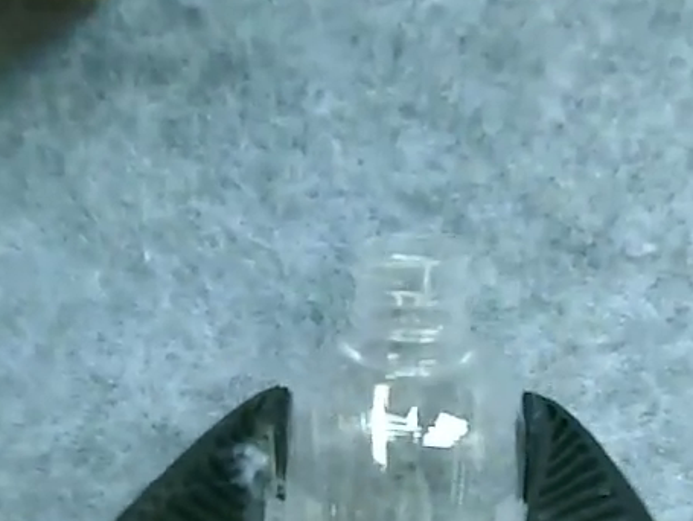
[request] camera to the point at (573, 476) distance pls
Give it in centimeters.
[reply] 9.7 cm
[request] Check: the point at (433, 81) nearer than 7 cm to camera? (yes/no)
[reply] no
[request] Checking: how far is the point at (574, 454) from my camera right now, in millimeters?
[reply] 101 mm
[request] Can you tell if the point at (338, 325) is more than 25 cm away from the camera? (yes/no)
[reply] no
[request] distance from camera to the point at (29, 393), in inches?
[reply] 5.6 in
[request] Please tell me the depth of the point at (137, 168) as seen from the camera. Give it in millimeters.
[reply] 127 mm
